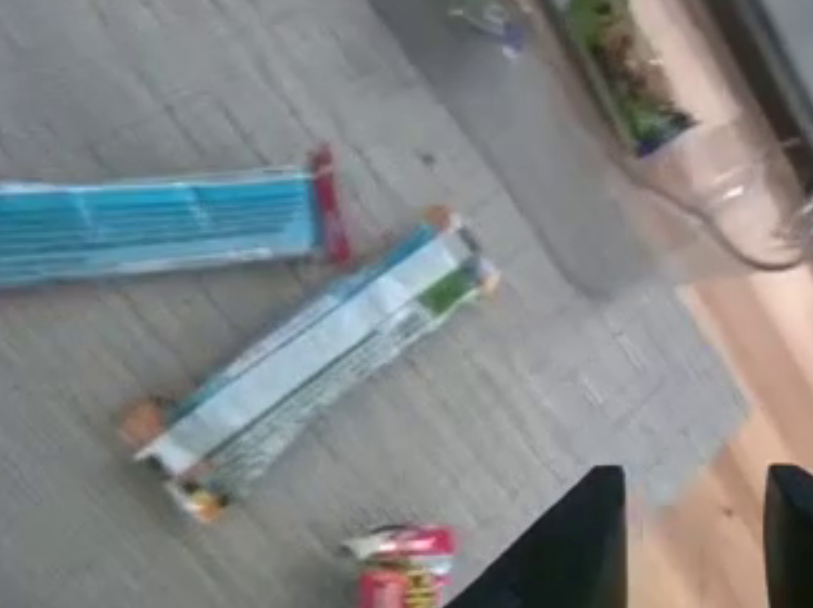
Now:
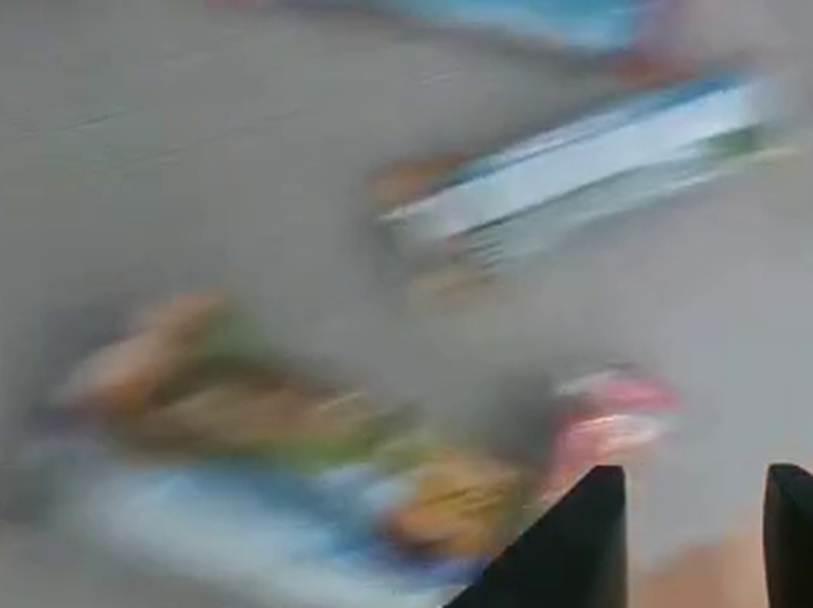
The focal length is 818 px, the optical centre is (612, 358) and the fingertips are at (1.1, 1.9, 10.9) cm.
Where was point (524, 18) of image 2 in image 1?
[209, 247]
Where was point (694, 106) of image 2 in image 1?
[401, 268]
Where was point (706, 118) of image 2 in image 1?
[416, 275]
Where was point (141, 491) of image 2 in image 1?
out of view
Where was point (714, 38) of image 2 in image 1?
[399, 208]
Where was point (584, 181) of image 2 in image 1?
[316, 367]
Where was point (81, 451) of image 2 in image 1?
out of view
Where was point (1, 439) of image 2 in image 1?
out of view
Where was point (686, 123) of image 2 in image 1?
[399, 285]
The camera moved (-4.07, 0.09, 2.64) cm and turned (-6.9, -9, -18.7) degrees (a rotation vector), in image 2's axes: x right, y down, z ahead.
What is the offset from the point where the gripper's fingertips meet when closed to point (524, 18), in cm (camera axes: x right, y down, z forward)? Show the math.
In image 1: (209, 247)
Lens distortion: small
With the camera's turn undone = (209, 247) rotated by (6.9, 9, 18.7) degrees = (416, 54)
Shift in x = 416 - 524 = -108 px
Pixels from centre = 416 - 612 = -196 px
Depth = (focal length * move right - pixels from centre * move ahead) / shift = (818 * (-4.07) - (-196) * 2.64) / (-108) = (-3329.26 - (-517.44)) / (-108) = -2811.82 / (-108) = 26.0 cm
Right of the camera = (x - centre x) * depth / focal length = (524 - 612) * 26.0 / 818 = -2.8 cm
Down from the camera = (y - centre y) * depth / focal length = (18 - 358) * 26.0 / 818 = -10.8 cm
Offset = (right, down, depth) - fingertips = (-2.8, -10.8, 26.0) - (1.1, 1.9, 10.9) = (-3.9, -12.7, 15.1) cm
Would closing now pinch that exact spot? no
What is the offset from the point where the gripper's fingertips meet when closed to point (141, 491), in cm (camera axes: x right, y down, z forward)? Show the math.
In image 1: out of view, so can't triangulate
Depth by eye ≈ 22.8 cm
Right of the camera ≈ -13.3 cm
Down from the camera ≈ 3.7 cm
Offset = (right, down, depth) - fingertips = (-13.3, 3.7, 22.8) - (1.1, 1.9, 10.9) = (-14.4, 1.8, 11.9) cm
Would closing now pinch that exact spot? no
